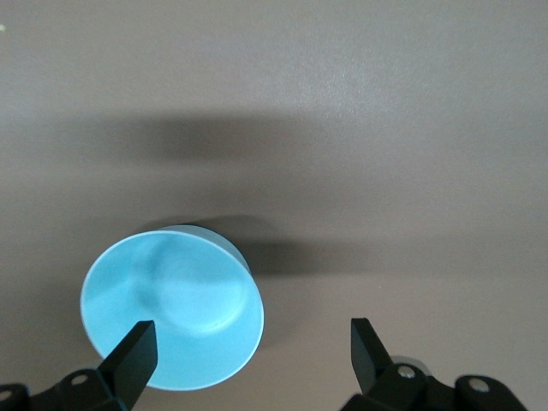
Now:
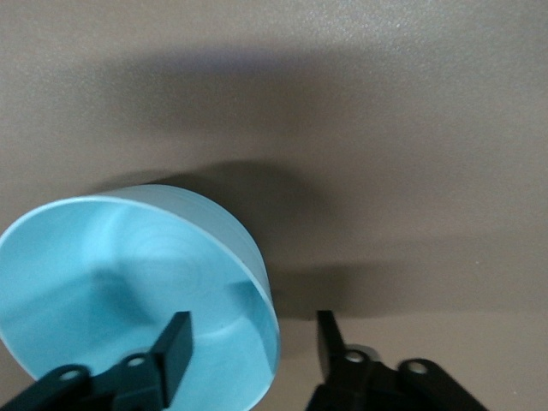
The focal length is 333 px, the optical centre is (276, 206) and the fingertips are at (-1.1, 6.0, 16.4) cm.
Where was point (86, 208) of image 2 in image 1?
[140, 240]
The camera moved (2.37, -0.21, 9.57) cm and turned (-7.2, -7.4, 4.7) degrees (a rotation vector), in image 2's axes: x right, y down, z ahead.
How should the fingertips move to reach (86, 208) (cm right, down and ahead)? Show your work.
Same point in image 1: (140, 240)
Lens distortion: small
With the camera's turn undone = (140, 240) rotated by (7.2, 7.4, -4.7) degrees = (190, 206)
Parallax in x = 190 - 86 = 104 px
Pixels from centre = 190 - 276 = -86 px
Depth = (focal length · move right - pixels from centre · move ahead) / parallax = (333 · 2.37 - (-86) · 9.57) / 104 = (789.21 - (-823.02)) / 104 = 1612.23 / 104 = 15.5 cm
Right of the camera ≈ -9.0 cm
Down from the camera ≈ 0.1 cm
From the fingertips = (right, down, depth) - fingertips = (-9.0, 0.1, 15.5) - (-1.1, 6.0, 16.4) = (-7.9, -5.9, -0.9) cm
Would the fingertips close on that exact spot? no
